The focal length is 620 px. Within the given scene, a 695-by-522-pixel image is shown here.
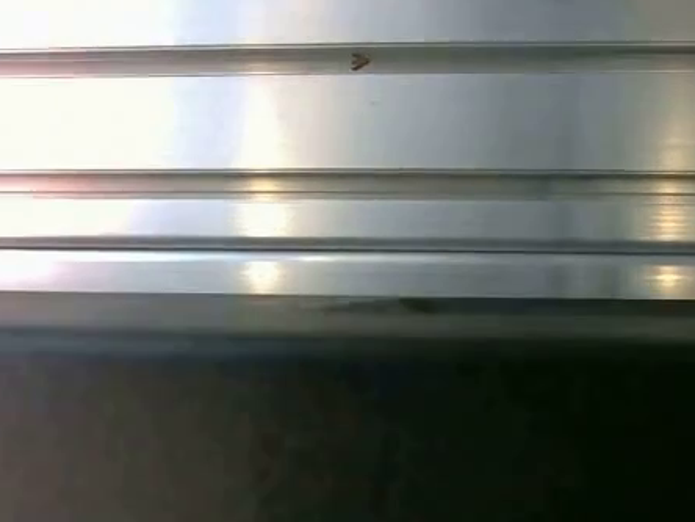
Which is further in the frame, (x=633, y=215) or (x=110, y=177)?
(x=110, y=177)

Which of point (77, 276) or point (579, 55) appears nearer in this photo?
point (579, 55)

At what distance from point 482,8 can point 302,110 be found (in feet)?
0.217

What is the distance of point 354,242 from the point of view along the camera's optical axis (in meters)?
0.211

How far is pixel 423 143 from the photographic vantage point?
20.5cm

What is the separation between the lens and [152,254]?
0.724ft

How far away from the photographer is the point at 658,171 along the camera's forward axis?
7.68 inches

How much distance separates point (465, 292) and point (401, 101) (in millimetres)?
66

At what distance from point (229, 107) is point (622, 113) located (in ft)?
0.421

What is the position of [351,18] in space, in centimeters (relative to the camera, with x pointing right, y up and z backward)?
(0.2, 7.8, -20.5)

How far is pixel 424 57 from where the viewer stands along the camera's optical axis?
203 millimetres

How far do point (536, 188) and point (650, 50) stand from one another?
55 mm

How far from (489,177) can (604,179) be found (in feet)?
0.125

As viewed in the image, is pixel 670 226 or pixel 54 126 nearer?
pixel 670 226

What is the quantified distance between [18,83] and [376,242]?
0.133 metres

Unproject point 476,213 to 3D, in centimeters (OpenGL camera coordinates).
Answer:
(4.3, 1.6, -20.6)

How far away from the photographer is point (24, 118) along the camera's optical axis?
222mm

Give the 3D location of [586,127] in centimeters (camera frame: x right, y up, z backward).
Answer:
(7.7, 4.3, -19.7)

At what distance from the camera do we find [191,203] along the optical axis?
0.718ft

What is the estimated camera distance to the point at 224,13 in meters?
0.210

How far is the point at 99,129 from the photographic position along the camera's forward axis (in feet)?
0.718
